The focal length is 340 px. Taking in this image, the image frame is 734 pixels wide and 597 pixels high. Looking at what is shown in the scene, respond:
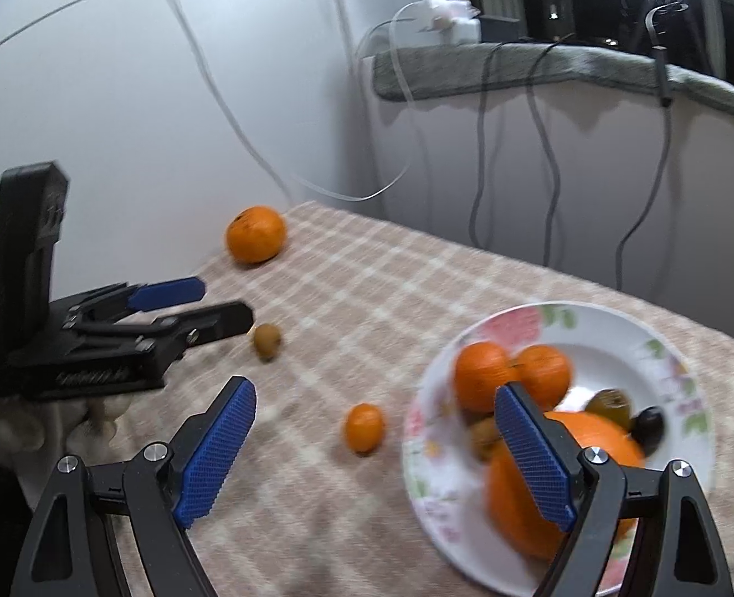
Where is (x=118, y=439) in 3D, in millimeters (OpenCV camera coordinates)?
(-205, 117, 208)

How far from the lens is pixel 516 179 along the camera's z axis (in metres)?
0.413

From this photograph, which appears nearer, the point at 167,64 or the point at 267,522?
the point at 267,522

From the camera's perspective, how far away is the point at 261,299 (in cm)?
32.1

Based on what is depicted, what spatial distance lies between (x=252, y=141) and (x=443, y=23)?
0.987 ft

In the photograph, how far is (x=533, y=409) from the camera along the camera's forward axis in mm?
91

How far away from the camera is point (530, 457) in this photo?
81 mm

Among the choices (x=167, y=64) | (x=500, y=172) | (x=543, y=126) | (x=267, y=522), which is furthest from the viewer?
(x=500, y=172)

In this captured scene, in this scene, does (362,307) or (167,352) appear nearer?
(167,352)

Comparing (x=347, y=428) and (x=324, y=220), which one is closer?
(x=347, y=428)

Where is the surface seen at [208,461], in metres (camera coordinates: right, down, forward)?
(-0.042, 0.043, 0.075)

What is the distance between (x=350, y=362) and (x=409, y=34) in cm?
59.2

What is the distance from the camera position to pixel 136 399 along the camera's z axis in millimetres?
240

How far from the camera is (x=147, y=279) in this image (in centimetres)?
35.3

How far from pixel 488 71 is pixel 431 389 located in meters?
0.380

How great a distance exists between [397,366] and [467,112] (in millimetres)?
359

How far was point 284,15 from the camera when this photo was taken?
1.123 feet

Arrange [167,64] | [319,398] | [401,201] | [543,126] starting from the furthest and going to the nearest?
[401,201] → [543,126] → [167,64] → [319,398]

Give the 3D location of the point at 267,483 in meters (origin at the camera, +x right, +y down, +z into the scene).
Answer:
(-0.059, 0.110, 0.175)

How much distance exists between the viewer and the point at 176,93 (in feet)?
0.975

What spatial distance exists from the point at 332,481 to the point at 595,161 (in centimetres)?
42.1

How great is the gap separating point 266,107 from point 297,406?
0.381 m

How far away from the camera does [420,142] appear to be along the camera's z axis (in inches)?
18.92
